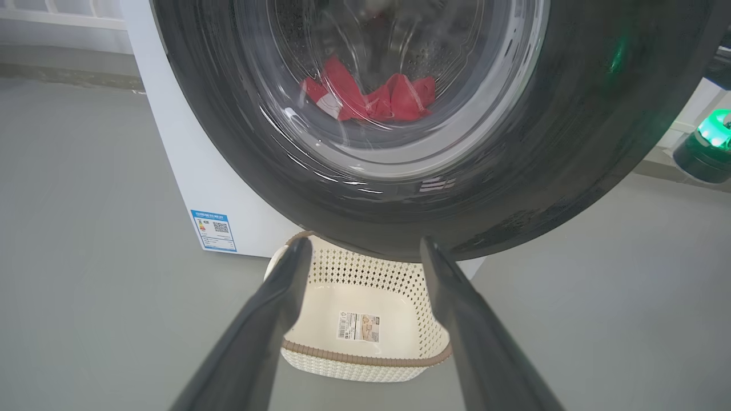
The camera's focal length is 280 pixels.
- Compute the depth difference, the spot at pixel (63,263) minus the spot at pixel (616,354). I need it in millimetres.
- Around -134 millimetres, I think.
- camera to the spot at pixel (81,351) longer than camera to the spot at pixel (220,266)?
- No
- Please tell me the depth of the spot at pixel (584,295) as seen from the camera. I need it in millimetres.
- Estimated at 694 millimetres.
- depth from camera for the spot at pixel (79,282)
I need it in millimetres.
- 441 millimetres from the camera.
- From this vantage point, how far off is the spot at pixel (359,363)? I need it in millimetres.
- About 358 millimetres from the camera.
